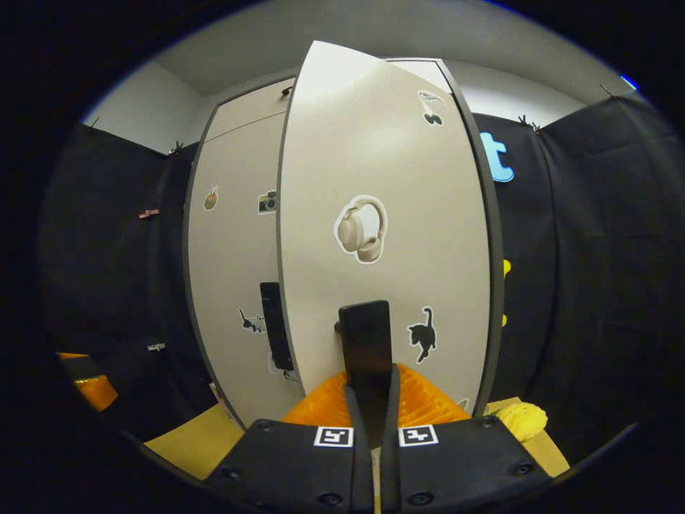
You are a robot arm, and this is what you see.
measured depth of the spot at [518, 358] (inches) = 19.3
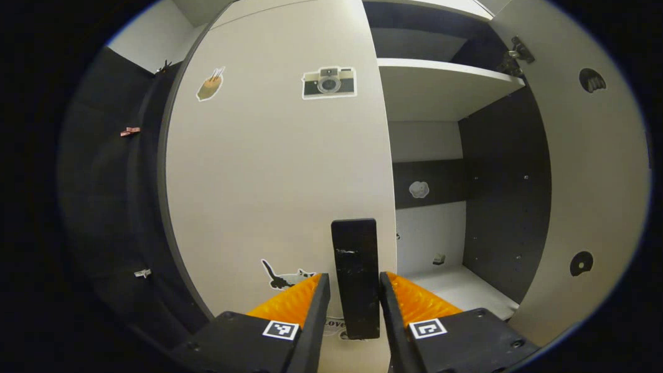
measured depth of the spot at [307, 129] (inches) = 6.7
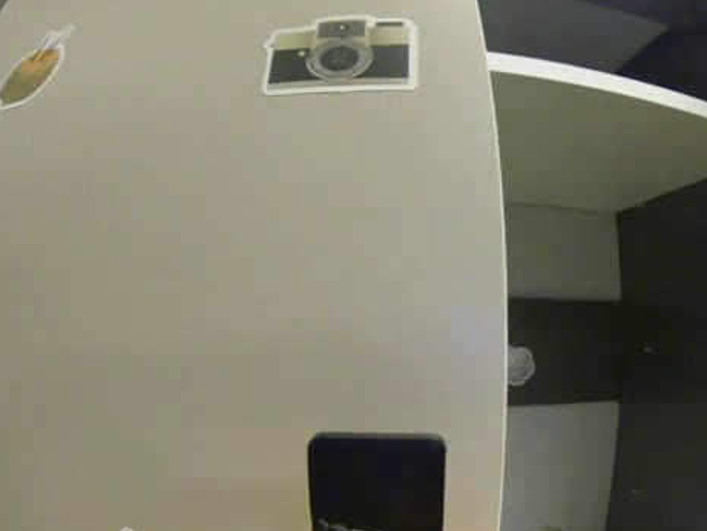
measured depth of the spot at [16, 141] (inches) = 6.9
